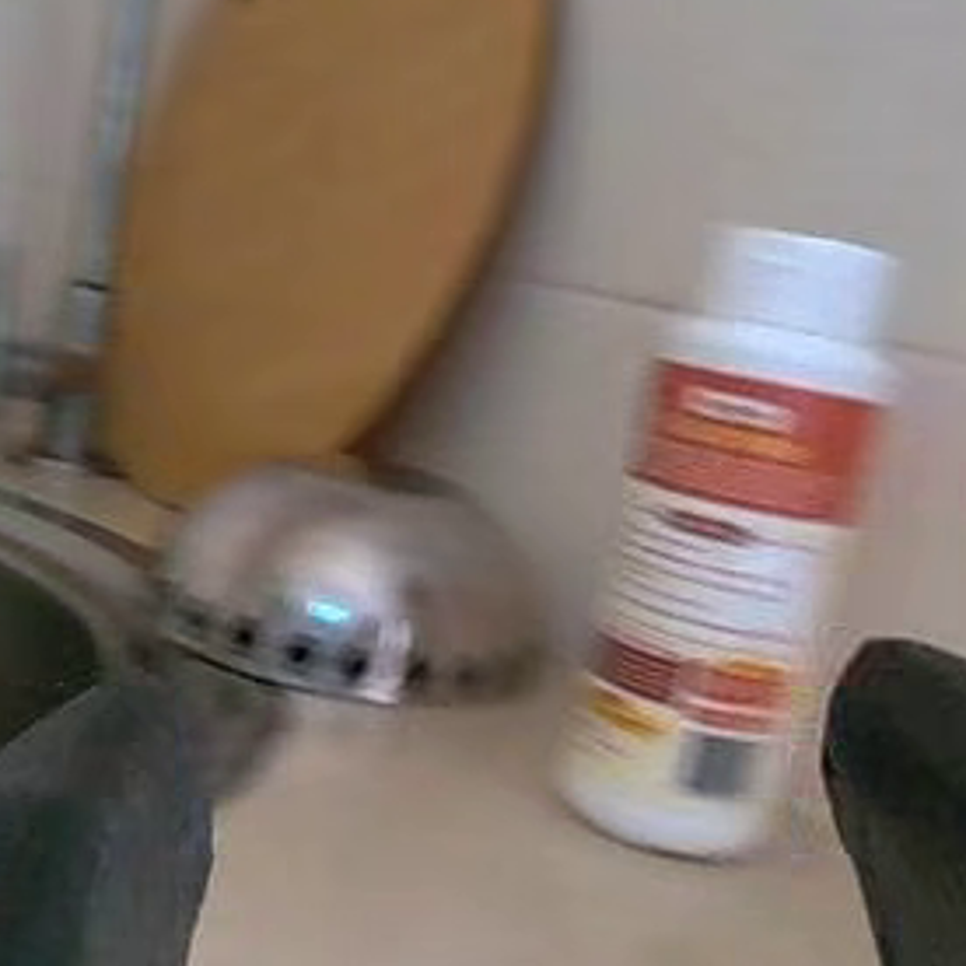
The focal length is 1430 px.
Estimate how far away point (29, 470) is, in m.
0.602
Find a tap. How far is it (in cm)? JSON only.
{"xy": [54, 369], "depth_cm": 60.0}
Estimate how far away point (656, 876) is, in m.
0.308
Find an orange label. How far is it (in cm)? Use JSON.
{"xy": [736, 439], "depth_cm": 30.7}
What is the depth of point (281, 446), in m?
0.533
